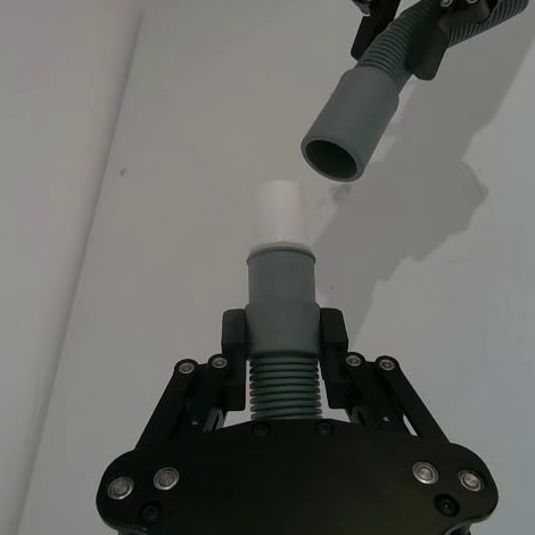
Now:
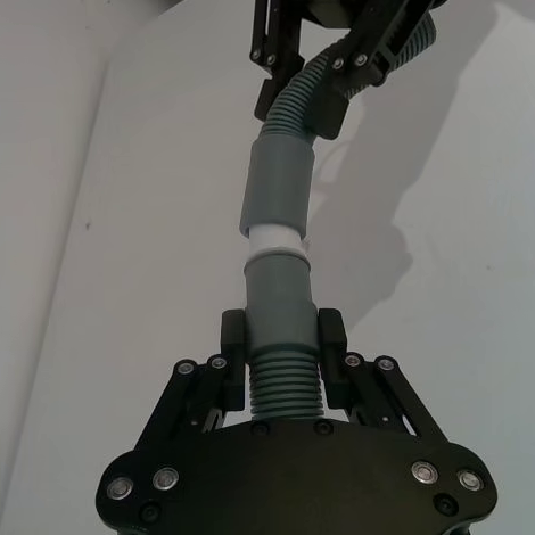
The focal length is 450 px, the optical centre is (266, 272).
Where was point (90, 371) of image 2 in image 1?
[127, 316]
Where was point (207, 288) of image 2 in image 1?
[245, 238]
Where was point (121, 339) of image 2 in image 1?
[158, 286]
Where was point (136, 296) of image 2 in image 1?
[172, 245]
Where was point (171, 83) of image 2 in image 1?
[209, 36]
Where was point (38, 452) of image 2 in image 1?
[77, 390]
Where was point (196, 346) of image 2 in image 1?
[233, 294]
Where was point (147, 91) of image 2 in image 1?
[185, 44]
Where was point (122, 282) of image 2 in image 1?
[159, 232]
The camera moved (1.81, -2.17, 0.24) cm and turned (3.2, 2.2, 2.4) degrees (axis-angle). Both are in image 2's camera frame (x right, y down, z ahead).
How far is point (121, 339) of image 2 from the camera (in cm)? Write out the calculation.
Same point in image 1: (158, 286)
Lens distortion: small
Corrected for the turn = (158, 286) rotated by (-3.2, -2.2, -2.4) degrees = (140, 316)
Parallax in y = 316 - 339 = -23 px
Pixels from centre = 316 - 272 = 44 px
Depth = (focal length × move down - pixels from centre × move ahead) / parallax = (450 × (-2.17) - 44 × 0.24) / (-23) = (-976.5 - 10.56) / (-23) = -987.06 / (-23) = 42.9 cm
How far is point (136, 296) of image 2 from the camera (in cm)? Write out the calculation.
Same point in image 1: (172, 245)
Lens distortion: small
Corrected for the turn = (172, 245) rotated by (-3.2, -2.2, -2.4) degrees = (153, 274)
Parallax in y = 274 - 296 = -22 px
Pixels from centre = 274 - 272 = 2 px
Depth = (focal length × move down - pixels from centre × move ahead) / parallax = (450 × (-2.17) - 2 × 0.24) / (-22) = (-976.5 - 0.48) / (-22) = -976.98 / (-22) = 44.4 cm
